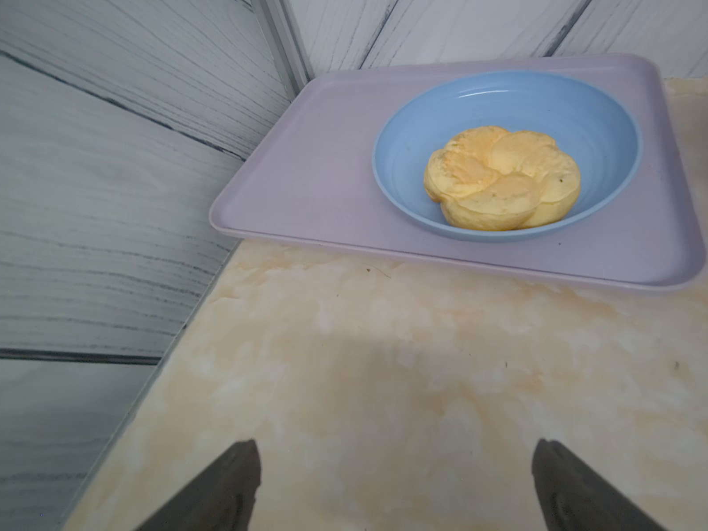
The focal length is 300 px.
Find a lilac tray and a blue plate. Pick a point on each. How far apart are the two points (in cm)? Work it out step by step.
Lilac tray: at (304, 194), depth ~ 26.8 cm
Blue plate: at (552, 104), depth ~ 25.9 cm
Difference in the image plane ~ 23.0 cm
Depth difference = 26.8 - 25.9 = 0.9 cm
Distance = sqrt(difference in the image plane**2 + depth difference**2) = sqrt(23.0**2 + 0.9**2) = 23.0 cm
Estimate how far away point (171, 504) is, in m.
0.067
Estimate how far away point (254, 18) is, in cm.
33.5
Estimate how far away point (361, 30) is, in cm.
32.4
